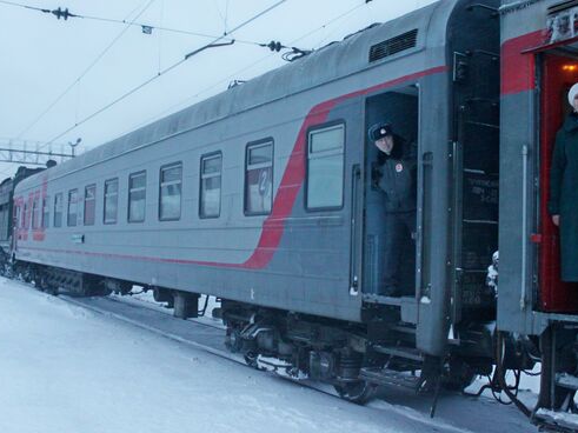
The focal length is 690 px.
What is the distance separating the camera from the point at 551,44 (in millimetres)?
4627

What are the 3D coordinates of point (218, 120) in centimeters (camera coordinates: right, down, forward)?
(-95, -129, 930)

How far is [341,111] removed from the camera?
6758mm

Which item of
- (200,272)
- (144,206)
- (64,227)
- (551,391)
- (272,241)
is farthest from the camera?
(64,227)

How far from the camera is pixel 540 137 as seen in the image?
4830mm

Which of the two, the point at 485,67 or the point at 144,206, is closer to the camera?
the point at 485,67

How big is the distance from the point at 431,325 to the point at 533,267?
1050 mm

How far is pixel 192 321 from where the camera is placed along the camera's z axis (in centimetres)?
1415

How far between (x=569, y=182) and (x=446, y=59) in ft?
5.10

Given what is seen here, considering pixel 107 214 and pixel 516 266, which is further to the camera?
pixel 107 214

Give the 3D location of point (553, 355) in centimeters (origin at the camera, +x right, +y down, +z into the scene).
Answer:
(179, 94, 460)

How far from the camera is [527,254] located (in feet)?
15.6

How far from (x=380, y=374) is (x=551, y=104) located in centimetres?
282

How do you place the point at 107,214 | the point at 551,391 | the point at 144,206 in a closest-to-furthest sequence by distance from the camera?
the point at 551,391, the point at 144,206, the point at 107,214

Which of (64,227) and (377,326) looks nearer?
(377,326)

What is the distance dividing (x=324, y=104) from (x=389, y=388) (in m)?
3.51

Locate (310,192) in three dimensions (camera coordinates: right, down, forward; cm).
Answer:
(22, -25, 715)

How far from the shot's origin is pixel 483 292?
18.5ft

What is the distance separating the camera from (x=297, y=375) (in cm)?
810

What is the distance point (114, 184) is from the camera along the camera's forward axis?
1329 cm

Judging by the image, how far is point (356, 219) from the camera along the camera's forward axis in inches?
254

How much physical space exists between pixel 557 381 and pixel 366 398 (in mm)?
2946

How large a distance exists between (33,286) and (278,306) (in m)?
17.0
